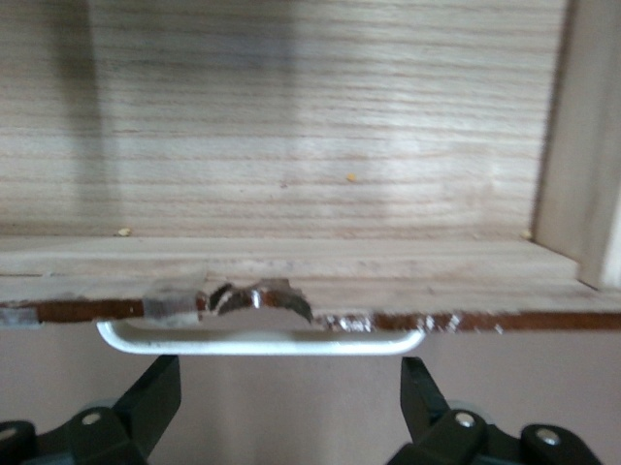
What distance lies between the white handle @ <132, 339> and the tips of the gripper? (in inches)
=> 2.9
